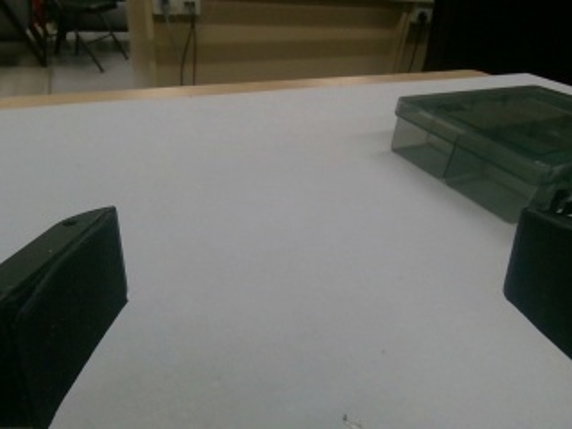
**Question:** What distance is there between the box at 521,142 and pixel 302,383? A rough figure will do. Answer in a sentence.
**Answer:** Taking depth into account, the box at 521,142 and pixel 302,383 are 23 centimetres apart.

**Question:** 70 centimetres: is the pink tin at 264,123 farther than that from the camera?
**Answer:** I don't see the pink tin anywhere in the frame.

